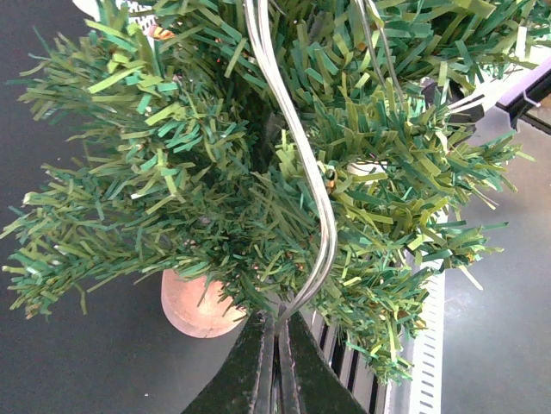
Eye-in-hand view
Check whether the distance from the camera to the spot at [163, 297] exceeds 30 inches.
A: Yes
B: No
B
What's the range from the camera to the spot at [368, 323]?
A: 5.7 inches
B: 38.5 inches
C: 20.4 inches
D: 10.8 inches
A
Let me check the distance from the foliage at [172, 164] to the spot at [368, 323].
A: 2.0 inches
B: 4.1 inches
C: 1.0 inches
B
